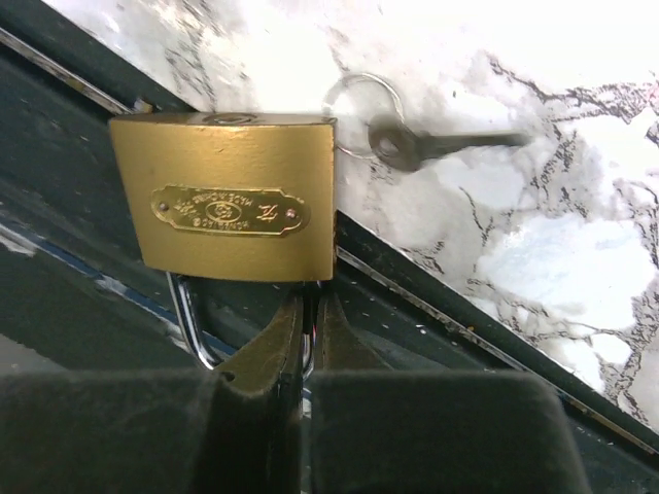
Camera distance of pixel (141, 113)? About 12.2 cm.
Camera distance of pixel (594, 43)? About 10.2 cm.
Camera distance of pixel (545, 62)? About 10.5 cm.
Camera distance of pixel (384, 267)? About 14.3 cm.
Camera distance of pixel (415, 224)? About 13.2 cm.
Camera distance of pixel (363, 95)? About 11.6 cm.
